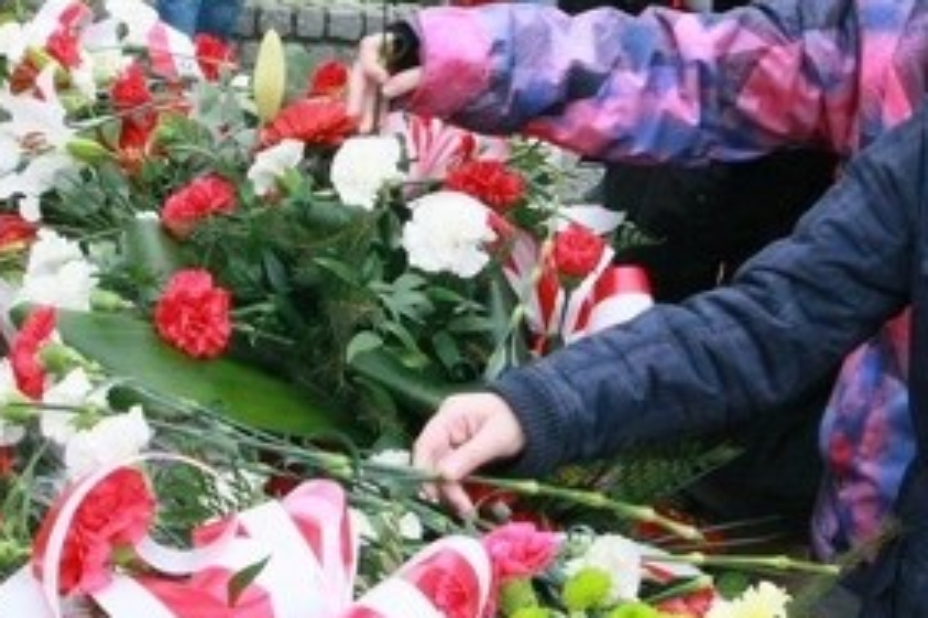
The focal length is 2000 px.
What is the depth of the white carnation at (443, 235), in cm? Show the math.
Edge pixels: (402, 235), (496, 235)
True size ≈ 9.5 cm
Apparent size = 496 - 402 = 94 px
Depth = focal length × true size / apparent size = 2000 × 9.5 / 94 = 202.1 cm
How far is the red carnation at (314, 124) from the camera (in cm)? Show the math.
Edge pixels: (261, 129), (356, 129)
True size ≈ 10.5 cm
Apparent size = 356 - 261 = 95 px
Depth = focal length × true size / apparent size = 2000 × 10.5 / 95 = 221.1 cm
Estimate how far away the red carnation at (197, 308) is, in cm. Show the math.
Edge pixels: (192, 267), (192, 359)
True size ≈ 8.8 cm
Apparent size = 359 - 267 = 92 px
Depth = focal length × true size / apparent size = 2000 × 8.8 / 92 = 191.3 cm
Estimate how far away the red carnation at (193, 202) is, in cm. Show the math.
Edge pixels: (161, 224), (233, 185)
True size ≈ 8.7 cm
Apparent size = √((233 - 161)² + (224 - 185)²) = 82 px
Depth = focal length × true size / apparent size = 2000 × 8.7 / 82 = 212.2 cm
